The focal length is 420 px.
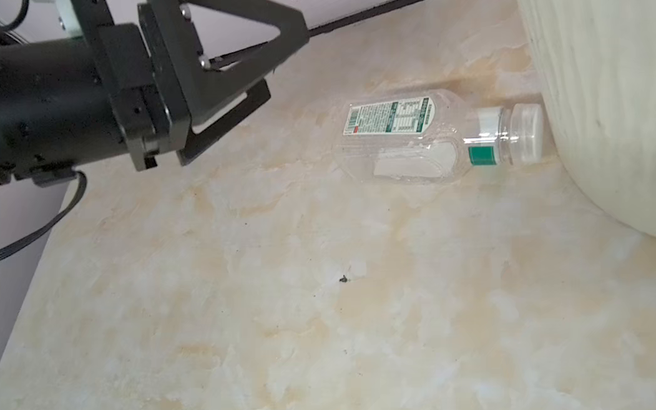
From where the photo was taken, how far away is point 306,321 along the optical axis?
1.214 feet

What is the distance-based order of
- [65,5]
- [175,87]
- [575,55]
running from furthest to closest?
[65,5] → [175,87] → [575,55]

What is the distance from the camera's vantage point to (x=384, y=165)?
15.54 inches

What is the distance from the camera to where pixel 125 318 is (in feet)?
1.674

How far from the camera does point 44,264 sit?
2.180 ft

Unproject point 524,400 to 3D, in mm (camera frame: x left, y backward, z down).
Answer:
(-128, -247, 119)

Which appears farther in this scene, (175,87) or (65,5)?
(65,5)

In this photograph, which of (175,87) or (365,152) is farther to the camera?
(365,152)

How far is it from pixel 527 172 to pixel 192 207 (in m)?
0.382

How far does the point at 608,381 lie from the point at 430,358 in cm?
11.6

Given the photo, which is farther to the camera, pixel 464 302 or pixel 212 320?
pixel 212 320

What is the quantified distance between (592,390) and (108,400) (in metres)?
0.471

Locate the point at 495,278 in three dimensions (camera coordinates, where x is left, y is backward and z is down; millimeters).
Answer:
(-124, -293, 51)

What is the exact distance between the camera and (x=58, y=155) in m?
0.228

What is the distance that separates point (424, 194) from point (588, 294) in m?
0.151

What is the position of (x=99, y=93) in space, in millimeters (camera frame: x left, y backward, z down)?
(107, -226, -48)

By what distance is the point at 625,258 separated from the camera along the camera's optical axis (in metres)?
0.251

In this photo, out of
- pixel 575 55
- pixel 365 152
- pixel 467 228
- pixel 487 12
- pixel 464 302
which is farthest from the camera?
pixel 487 12

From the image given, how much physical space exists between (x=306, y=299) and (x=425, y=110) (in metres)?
0.184

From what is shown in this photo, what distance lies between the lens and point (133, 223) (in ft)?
1.913

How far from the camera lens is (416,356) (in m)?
0.301

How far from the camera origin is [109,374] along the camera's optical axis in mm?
484

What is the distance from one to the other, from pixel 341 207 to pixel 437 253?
4.40 inches
